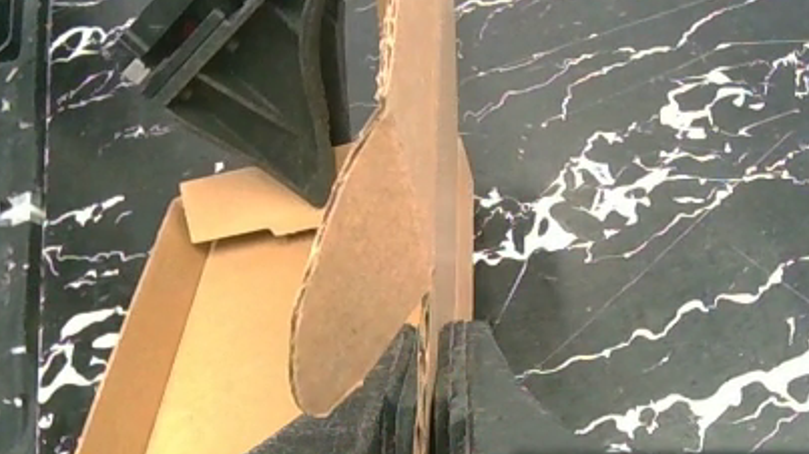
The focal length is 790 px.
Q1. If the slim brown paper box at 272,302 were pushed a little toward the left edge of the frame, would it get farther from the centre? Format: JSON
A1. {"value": "yes"}

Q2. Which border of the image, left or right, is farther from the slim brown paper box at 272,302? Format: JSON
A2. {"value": "right"}

